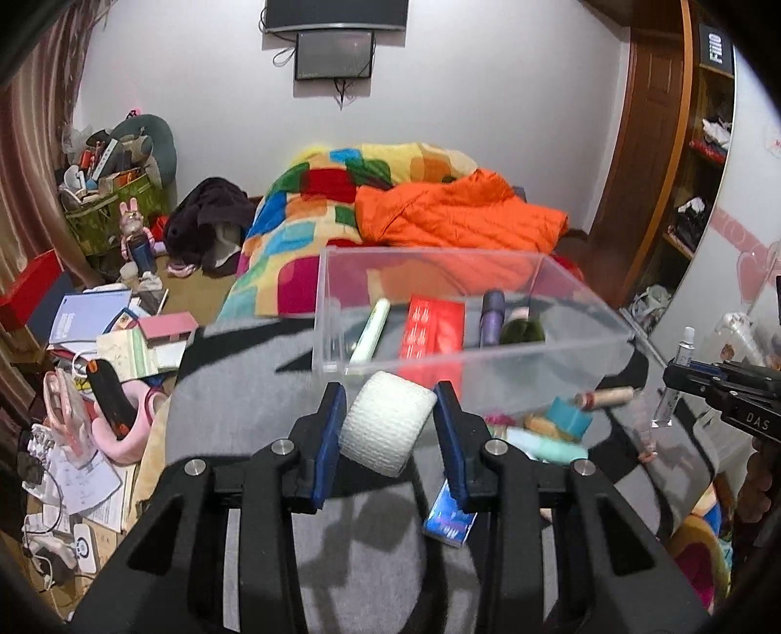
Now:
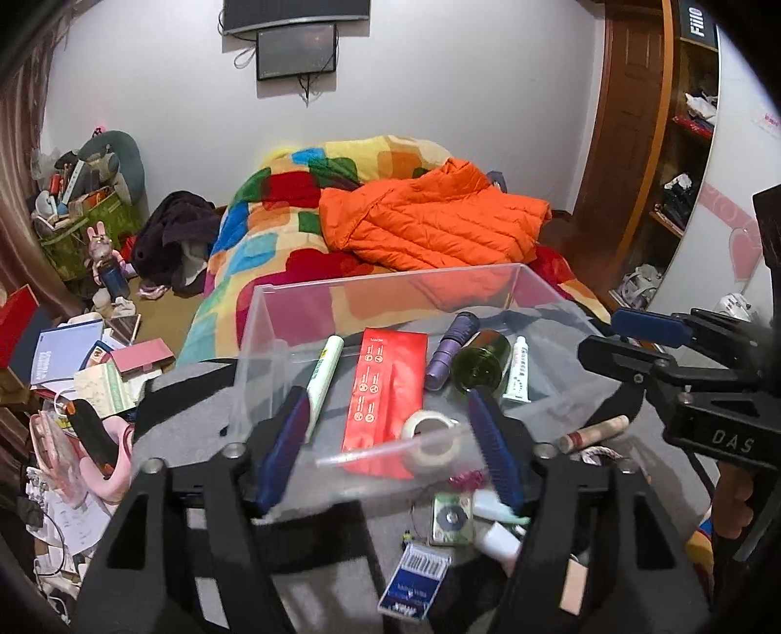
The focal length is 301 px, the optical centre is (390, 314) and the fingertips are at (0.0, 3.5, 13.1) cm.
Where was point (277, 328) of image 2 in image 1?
[334, 288]
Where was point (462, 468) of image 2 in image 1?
[497, 406]
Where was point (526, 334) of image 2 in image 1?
[546, 317]
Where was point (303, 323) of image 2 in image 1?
[357, 286]
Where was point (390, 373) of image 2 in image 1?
[435, 329]
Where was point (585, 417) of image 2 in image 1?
[596, 382]
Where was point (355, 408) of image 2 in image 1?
[405, 355]
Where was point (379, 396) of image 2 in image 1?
[425, 345]
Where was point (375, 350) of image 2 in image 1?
[421, 310]
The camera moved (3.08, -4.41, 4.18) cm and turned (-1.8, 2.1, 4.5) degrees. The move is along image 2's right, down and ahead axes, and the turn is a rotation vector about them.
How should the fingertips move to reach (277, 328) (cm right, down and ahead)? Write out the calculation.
In image 1: (334, 288)
Lens distortion: small
Corrected for the turn = (334, 288) rotated by (1.8, -2.1, -4.5) degrees = (320, 283)
Disparity in y = 283 - 328 = -45 px
Pixels from centre = 283 - 314 = -31 px
Depth = (focal length · move down - pixels from centre · move ahead) / disparity = (301 · (-4.41) - (-31) · 4.18) / (-45) = (-1327.41 - (-129.58)) / (-45) = -1197.83 / (-45) = 26.6 cm
Right of the camera ≈ -10.6 cm
Down from the camera ≈ 1.3 cm
From the fingertips = (right, down, depth) - fingertips = (-10.6, 1.3, 26.6) - (0.0, 3.5, 13.1) = (-10.6, -2.2, 13.5) cm
Would closing now pinch that exact spot? no
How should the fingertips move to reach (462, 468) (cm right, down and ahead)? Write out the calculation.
In image 1: (497, 406)
Lens distortion: too large to triangulate
Estimated depth ≈ 17.5 cm
Right of the camera ≈ 4.7 cm
Down from the camera ≈ 10.1 cm
From the fingertips = (right, down, depth) - fingertips = (4.7, 10.1, 17.5) - (0.0, 3.5, 13.1) = (4.7, 6.6, 4.4) cm
Would closing now pinch that exact spot? no
